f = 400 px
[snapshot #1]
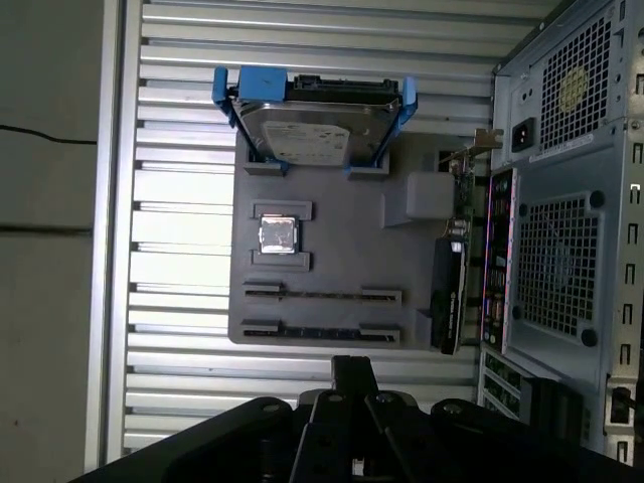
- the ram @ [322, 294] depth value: 37.5 centimetres
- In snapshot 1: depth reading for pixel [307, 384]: 38.3 centimetres
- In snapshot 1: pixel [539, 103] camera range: 32.4 centimetres
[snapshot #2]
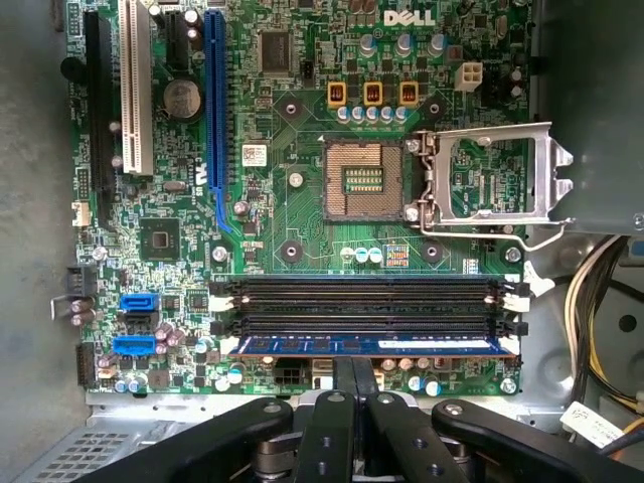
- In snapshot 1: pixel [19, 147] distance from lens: 114.1 centimetres
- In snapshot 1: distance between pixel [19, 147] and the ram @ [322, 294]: 121.2 centimetres
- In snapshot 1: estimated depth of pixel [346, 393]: 11.5 centimetres
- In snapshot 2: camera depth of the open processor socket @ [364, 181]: 21.0 centimetres
